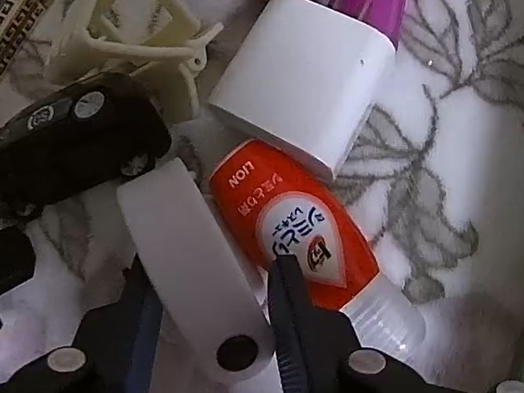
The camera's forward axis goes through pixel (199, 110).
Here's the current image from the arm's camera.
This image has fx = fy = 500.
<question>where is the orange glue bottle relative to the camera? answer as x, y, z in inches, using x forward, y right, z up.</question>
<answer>(5.0, 0.8, -0.9)</answer>
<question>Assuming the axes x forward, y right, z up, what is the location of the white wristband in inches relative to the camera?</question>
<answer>(4.1, -0.1, -1.1)</answer>
